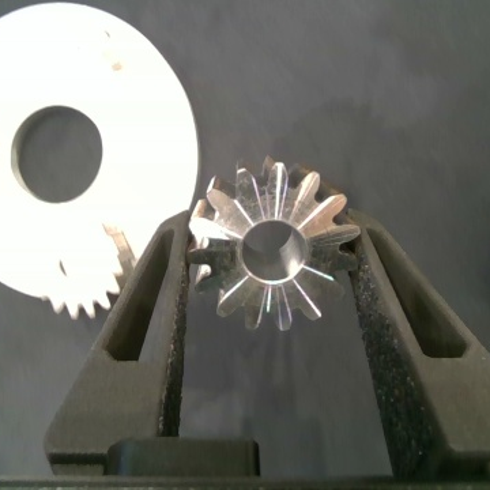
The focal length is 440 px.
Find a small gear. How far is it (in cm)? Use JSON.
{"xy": [268, 256], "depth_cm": 11.2}
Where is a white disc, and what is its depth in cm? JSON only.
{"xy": [57, 55], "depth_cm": 20.8}
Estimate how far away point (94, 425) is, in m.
0.065
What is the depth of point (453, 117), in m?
0.189
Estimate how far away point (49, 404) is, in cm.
23.4
